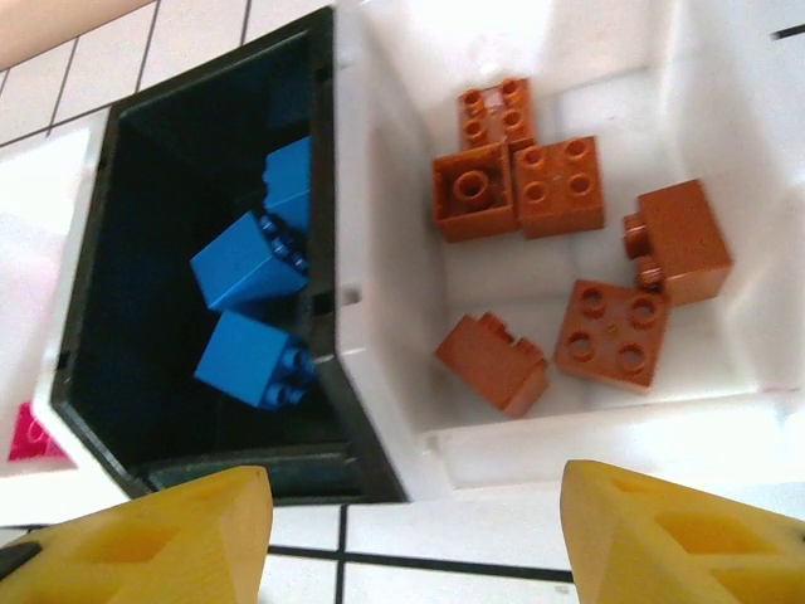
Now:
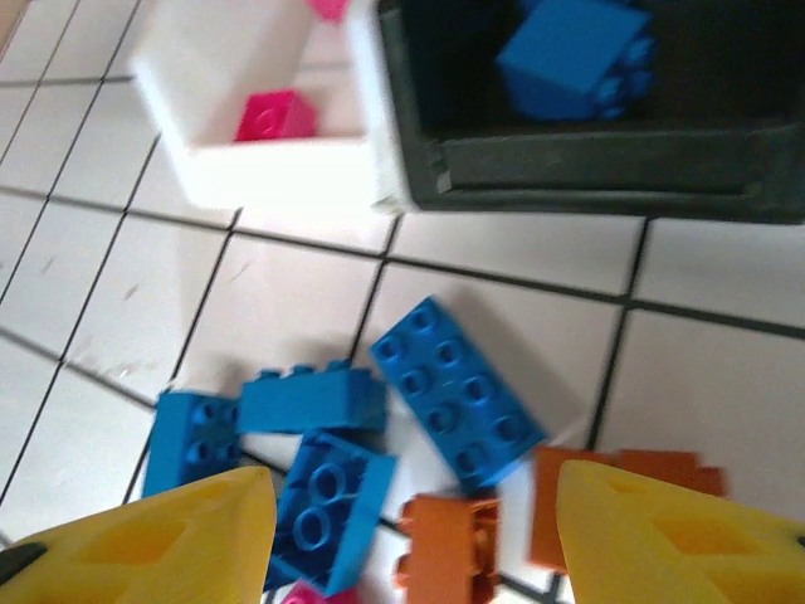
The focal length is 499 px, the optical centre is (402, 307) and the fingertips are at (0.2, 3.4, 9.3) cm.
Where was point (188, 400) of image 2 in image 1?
out of view
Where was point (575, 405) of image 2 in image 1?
out of view
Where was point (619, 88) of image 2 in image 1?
[281, 394]
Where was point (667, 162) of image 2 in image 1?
[306, 476]
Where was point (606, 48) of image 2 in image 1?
[266, 361]
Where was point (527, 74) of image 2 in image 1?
[216, 388]
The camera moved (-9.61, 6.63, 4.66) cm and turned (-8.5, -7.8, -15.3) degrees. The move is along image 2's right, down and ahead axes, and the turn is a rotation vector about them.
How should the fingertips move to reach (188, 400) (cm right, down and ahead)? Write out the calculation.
Same point in image 1: out of view, so can't triangulate
Estimated depth ≈ 20.3 cm
Right of the camera = (x − centre x) × depth / focal length = (188 − 402) × 20.3 / 499 = -8.7 cm
Down from the camera = (y − centre y) × depth / focal length = (400 − 307) × 20.3 / 499 = 3.8 cm
From the fingertips = (right, down, depth) − fingertips = (-8.7, 3.8, 20.3) − (0.2, 3.4, 9.3) = (-8.9, 0.4, 11.0) cm
If I closed now, would that point be between the fingertips? no
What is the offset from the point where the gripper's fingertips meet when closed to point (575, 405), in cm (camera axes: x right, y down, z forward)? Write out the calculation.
Same point in image 1: out of view, so can't triangulate
Estimated depth ≈ 16.8 cm
Right of the camera = (x − centre x) × depth / focal length = (575 − 402) × 16.8 / 499 = 5.8 cm
Down from the camera = (y − centre y) × depth / focal length = (405 − 307) × 16.8 / 499 = 3.3 cm
From the fingertips = (right, down, depth) − fingertips = (5.8, 3.3, 16.8) − (0.2, 3.4, 9.3) = (5.6, -0.1, 7.5) cm
If I closed now, would that point be between the fingertips? no
